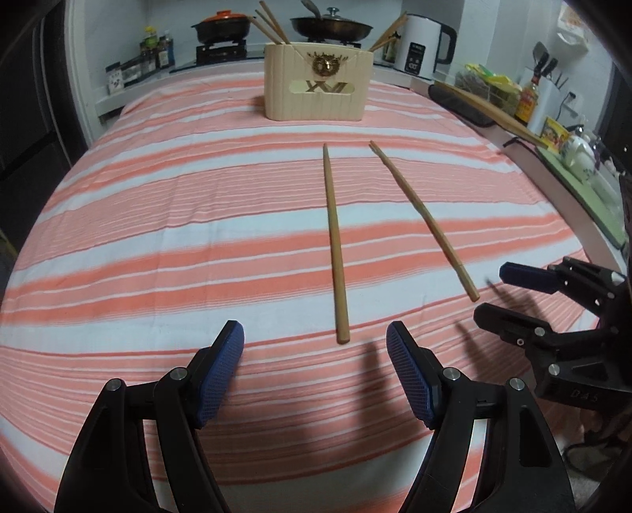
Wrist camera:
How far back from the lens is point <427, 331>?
The range from the camera to point <427, 331> is 14.2 cm.
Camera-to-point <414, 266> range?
In camera coordinates, point <414, 266> has a depth of 17.4 cm.
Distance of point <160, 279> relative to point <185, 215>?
Going straight from point <185, 215> to point <160, 279> covers 6.7 cm.
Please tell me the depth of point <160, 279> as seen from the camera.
Point <160, 279> has a depth from the camera of 15.0 cm.
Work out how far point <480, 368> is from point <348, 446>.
The direct distance between point <480, 368> and point <348, 446> works out to 10.2 cm.
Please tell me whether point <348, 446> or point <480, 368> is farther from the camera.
Of the two, point <348, 446> and point <480, 368>, the farther is point <480, 368>.
